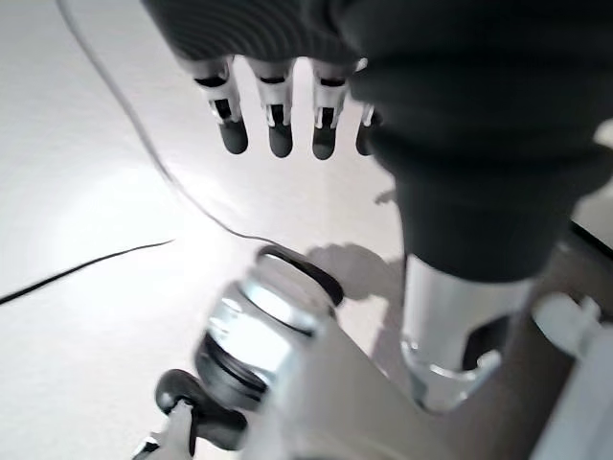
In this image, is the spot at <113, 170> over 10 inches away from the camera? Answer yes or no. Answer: yes
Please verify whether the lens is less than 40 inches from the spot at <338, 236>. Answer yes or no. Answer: yes
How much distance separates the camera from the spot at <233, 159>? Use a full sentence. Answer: The range from the camera to the spot at <233, 159> is 23.8 inches.
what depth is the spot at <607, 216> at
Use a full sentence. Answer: From the lens, the spot at <607, 216> is about 22.0 inches away.
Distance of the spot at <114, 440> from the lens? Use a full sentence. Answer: The picture puts the spot at <114, 440> at a depth of 21.5 inches.
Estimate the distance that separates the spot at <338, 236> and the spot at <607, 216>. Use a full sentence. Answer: The estimated distance from the spot at <607, 216> to the spot at <338, 236> is 19.7 inches.
